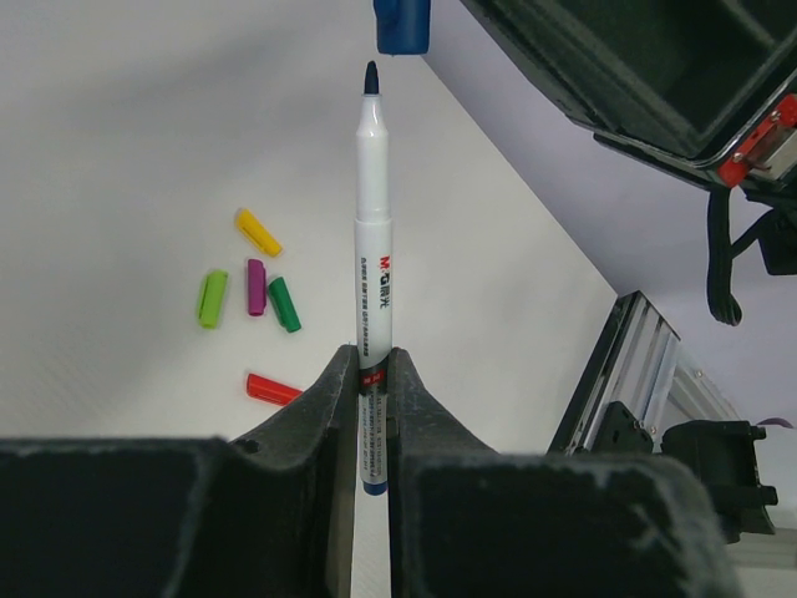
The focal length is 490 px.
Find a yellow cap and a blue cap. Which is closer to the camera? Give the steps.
Yellow cap: pixel (247, 223), depth ≈ 37.0 cm
Blue cap: pixel (402, 19), depth ≈ 9.6 cm
Compare the depths: 9.6 < 37.0
Answer: blue cap
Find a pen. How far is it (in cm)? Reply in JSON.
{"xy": [371, 223], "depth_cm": 12.2}
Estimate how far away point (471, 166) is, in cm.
56.5
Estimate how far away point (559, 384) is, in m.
0.509
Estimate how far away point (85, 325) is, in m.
0.292
